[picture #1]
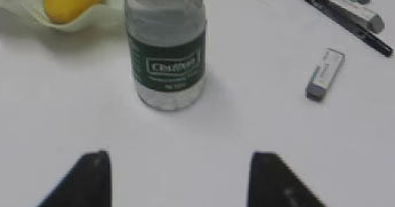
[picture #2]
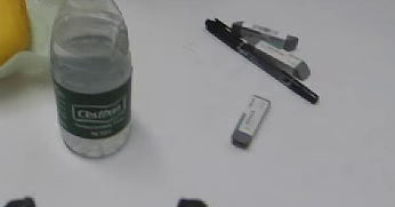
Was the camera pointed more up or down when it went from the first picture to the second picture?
up
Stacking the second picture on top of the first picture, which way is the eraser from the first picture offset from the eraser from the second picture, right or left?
right
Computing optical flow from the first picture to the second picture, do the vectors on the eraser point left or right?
left
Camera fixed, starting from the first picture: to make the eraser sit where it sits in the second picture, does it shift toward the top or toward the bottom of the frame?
toward the bottom
